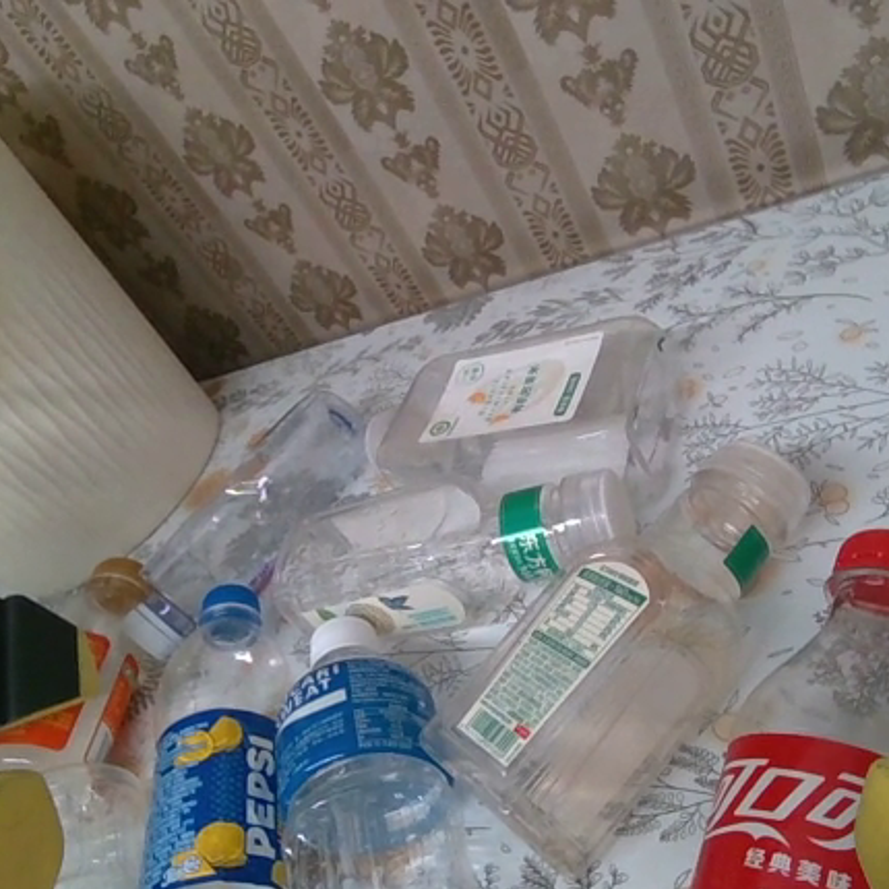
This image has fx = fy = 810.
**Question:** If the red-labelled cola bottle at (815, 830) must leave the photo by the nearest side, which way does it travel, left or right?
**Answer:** right

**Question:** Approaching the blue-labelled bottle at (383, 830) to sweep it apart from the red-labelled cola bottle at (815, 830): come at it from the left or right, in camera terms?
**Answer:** right

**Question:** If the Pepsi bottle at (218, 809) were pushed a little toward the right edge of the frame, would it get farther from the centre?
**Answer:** no

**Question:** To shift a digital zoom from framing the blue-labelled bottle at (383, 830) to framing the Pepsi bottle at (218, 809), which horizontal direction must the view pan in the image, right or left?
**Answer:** left

